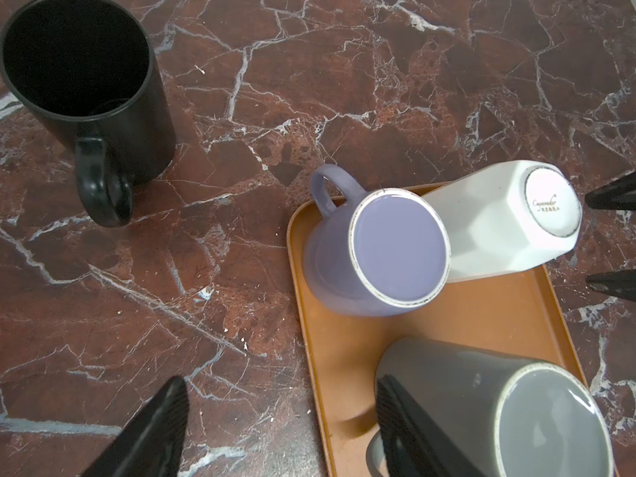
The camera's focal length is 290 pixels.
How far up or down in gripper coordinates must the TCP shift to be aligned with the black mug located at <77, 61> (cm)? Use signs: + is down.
-9.3
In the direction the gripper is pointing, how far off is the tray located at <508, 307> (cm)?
16.7
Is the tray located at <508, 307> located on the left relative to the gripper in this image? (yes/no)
No
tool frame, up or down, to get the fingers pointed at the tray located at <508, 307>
down
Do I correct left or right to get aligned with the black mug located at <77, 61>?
left
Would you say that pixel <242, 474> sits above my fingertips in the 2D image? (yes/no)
No
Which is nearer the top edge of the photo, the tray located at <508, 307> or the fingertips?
The tray located at <508, 307>
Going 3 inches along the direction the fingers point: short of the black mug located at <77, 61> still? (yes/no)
Yes
